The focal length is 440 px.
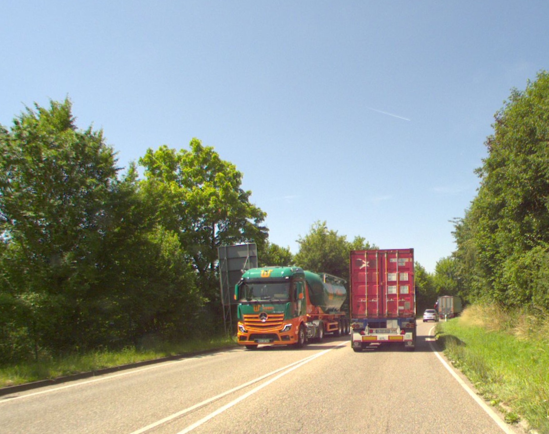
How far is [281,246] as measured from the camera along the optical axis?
41636mm

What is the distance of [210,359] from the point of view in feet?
50.6

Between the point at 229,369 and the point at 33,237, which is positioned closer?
the point at 229,369

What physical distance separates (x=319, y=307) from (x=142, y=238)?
366 inches

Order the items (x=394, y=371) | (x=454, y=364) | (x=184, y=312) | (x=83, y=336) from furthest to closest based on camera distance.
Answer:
(x=184, y=312) → (x=83, y=336) → (x=454, y=364) → (x=394, y=371)

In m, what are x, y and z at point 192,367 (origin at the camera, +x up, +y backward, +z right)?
(-4.31, -13.13, -2.34)

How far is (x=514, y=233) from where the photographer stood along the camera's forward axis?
1653cm

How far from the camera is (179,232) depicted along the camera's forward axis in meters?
28.2

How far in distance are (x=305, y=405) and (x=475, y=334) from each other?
54.3ft

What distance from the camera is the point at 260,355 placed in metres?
15.9

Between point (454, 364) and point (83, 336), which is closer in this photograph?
point (454, 364)

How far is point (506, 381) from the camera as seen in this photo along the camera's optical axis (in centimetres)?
729

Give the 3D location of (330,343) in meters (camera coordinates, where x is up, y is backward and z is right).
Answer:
(-5.85, -20.31, 2.65)

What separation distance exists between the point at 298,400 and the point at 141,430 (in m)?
2.54

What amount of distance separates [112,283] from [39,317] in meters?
3.74

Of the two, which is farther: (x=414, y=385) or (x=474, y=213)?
(x=474, y=213)

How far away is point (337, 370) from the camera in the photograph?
10.8 meters

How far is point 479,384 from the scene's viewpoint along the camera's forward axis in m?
7.58

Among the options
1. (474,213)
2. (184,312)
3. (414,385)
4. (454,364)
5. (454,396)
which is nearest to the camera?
(454,396)

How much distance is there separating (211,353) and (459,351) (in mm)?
9967

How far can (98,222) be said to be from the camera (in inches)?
829

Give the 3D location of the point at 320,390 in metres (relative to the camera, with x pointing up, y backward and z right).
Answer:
(-3.25, -8.10, 0.87)

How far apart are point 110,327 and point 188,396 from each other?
42.4 feet
